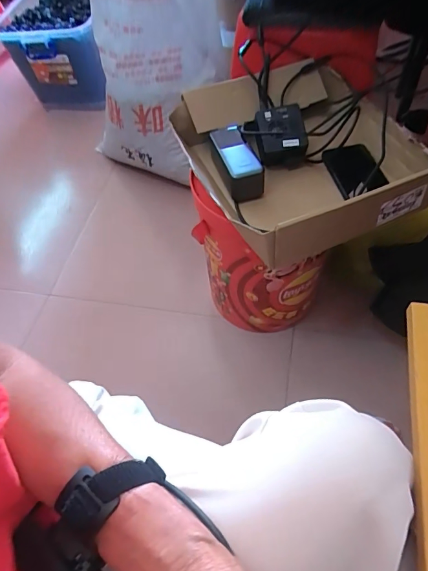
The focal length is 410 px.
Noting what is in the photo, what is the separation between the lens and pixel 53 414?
28.6cm

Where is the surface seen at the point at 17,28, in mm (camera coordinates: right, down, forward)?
(-557, -732, 1169)

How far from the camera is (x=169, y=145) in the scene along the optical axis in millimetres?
1022

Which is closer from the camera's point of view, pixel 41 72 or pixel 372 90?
pixel 372 90

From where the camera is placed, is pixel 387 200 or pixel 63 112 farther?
pixel 63 112

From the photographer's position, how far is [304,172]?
680 mm

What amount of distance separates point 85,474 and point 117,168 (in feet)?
3.667

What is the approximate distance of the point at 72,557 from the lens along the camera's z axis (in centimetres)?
25.8

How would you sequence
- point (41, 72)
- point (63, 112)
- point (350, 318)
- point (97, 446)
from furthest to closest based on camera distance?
point (63, 112), point (41, 72), point (350, 318), point (97, 446)

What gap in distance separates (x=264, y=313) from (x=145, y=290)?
0.761 meters

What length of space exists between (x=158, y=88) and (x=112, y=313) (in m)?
0.545

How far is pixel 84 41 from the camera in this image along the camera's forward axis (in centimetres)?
113.0

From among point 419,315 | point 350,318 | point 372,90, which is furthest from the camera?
point 350,318

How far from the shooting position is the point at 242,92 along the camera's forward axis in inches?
28.62

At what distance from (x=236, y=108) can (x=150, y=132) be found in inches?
12.67

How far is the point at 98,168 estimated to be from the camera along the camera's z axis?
1.327m

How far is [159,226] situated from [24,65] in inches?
23.39

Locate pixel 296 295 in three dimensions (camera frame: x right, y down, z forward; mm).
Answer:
(163, 20, 794)

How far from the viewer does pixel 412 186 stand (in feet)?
1.798

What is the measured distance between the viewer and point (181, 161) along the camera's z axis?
3.435 feet

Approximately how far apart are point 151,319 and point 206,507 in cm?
69.3

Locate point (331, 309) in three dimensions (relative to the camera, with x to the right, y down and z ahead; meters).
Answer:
(0.256, 0.052, 0.876)
